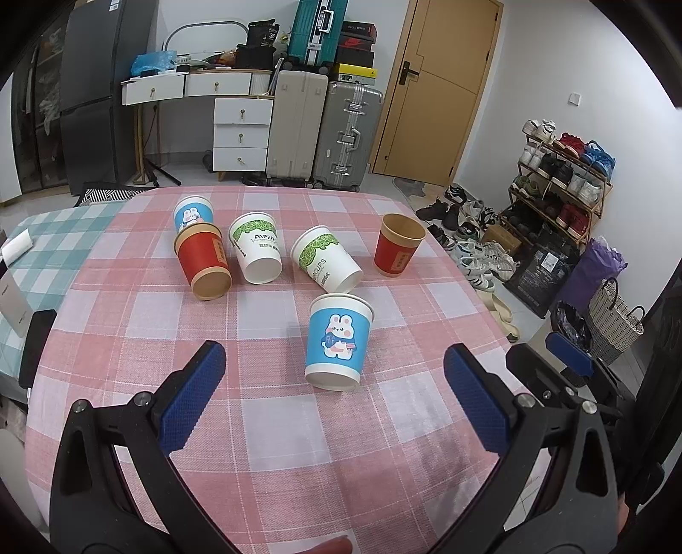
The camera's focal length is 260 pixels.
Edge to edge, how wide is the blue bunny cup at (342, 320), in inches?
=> Roughly 2.3 in.
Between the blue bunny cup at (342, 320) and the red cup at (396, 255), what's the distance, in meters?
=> Roughly 0.177 m.
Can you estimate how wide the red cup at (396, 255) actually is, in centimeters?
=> Roughly 6.0 cm.
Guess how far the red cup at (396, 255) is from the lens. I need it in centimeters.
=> Roughly 39.0 cm.
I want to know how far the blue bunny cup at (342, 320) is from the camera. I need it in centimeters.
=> Roughly 25.3 cm.
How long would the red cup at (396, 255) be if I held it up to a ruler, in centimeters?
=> Roughly 10.2 cm.
